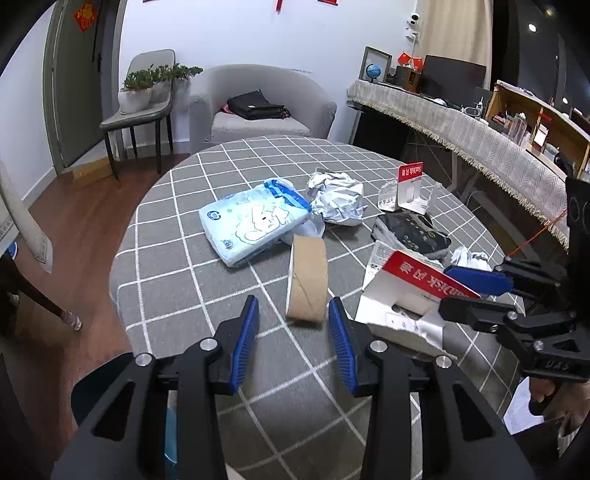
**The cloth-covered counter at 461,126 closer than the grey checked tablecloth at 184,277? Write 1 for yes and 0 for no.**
0

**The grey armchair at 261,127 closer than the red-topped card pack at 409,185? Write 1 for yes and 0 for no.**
0

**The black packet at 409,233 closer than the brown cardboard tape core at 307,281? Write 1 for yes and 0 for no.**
0

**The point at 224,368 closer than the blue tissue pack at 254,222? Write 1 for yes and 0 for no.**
1

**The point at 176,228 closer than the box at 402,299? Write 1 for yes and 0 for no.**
0

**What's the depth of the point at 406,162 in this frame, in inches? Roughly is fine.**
60 inches

